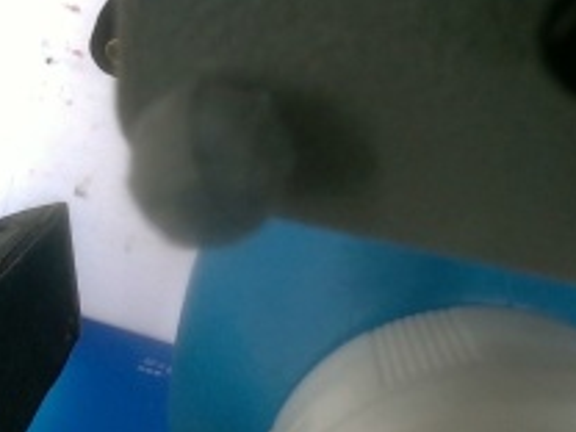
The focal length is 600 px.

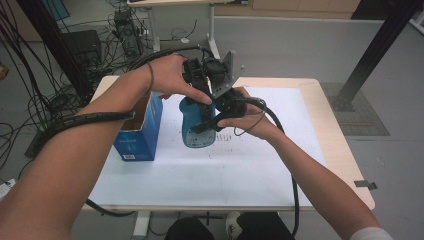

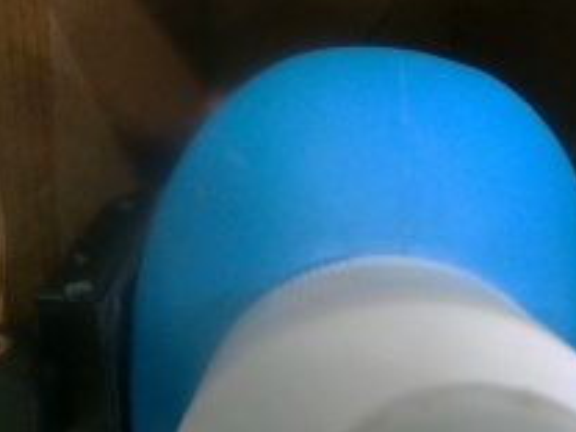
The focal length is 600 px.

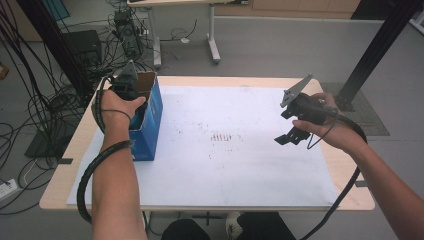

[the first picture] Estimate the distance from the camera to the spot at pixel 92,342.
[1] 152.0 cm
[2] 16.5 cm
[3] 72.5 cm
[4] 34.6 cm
4

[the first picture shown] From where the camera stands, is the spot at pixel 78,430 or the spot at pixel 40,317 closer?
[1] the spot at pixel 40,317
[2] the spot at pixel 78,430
1

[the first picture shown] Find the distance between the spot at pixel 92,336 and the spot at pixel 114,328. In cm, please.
1.8 cm

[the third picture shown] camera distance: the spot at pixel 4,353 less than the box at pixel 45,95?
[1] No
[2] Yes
2

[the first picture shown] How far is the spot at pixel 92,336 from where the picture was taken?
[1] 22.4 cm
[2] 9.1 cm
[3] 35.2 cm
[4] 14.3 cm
3

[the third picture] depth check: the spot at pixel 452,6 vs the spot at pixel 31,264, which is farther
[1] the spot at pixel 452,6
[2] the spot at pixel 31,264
1

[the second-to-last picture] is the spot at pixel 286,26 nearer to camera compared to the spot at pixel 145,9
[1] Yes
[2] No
2

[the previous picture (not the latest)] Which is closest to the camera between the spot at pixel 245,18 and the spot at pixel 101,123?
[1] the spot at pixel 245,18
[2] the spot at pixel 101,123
2

